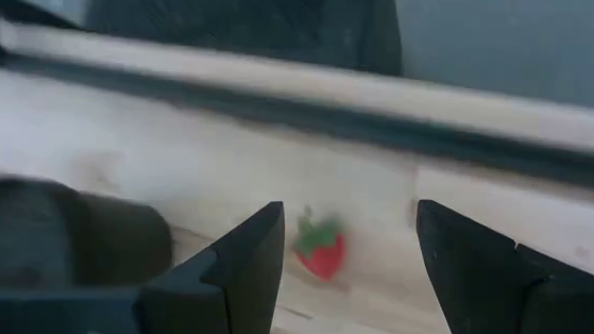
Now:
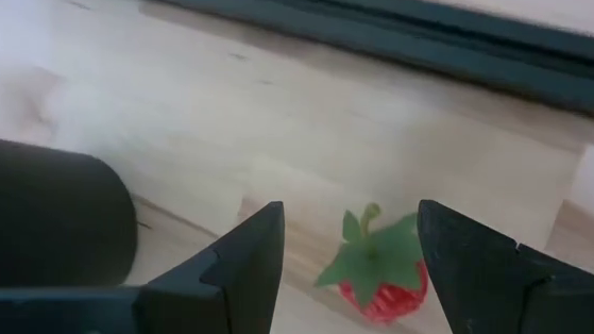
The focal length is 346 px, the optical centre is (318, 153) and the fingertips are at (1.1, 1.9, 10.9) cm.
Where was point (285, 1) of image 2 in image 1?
[261, 104]
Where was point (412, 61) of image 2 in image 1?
[331, 132]
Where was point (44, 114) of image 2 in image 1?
[107, 176]
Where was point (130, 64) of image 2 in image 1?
[165, 142]
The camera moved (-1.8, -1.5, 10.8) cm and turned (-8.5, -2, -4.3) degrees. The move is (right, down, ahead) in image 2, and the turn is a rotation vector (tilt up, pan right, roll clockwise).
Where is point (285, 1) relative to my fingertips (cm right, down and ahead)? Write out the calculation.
In image 1: (261, 104)
Lens distortion: small
Corrected for the turn = (261, 104) rotated by (8.5, 2, 4.3) degrees = (278, 47)
Parallax in y = 47 − 1 = 46 px
Pixels from centre = 47 − 153 = -106 px
Depth = (focal length × move down − pixels from centre × move ahead) / parallax = (346 × (-1.5) − (-106) × 10.8) / 46 = (-519 − (-1144.8)) / 46 = 625.8 / 46 = 13.6 cm
Right of the camera = (x − centre x) × depth / focal length = (285 − 318) × 13.6 / 346 = -1.3 cm
Down from the camera = (y − centre y) × depth / focal length = (1 − 153) × 13.6 / 346 = -6.0 cm
Offset = (right, down, depth) − fingertips = (-1.3, -6.0, 13.6) − (1.1, 1.9, 10.9) = (-2.4, -7.9, 2.7) cm
Would the fingertips close on that exact spot? no
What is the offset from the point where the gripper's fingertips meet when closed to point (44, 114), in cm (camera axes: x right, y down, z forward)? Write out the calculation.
In image 1: (107, 176)
Lens distortion: small
Corrected for the turn = (107, 176) rotated by (8.5, 2, 4.3) degrees = (123, 109)
Parallax in x = 123 − 44 = 79 px
Pixels from centre = 123 − 318 = -195 px
Depth = (focal length × move right − pixels from centre × move ahead) / parallax = (346 × (-1.8) − (-195) × 10.8) / 79 = (-622.8 − (-2106)) / 79 = 1483.2 / 79 = 18.8 cm
Right of the camera ≈ -15.1 cm
Down from the camera ≈ -2.2 cm
Offset = (right, down, depth) − fingertips = (-15.1, -2.2, 18.8) − (1.1, 1.9, 10.9) = (-16.2, -4.1, 7.9) cm
Would the fingertips close on that exact spot? no
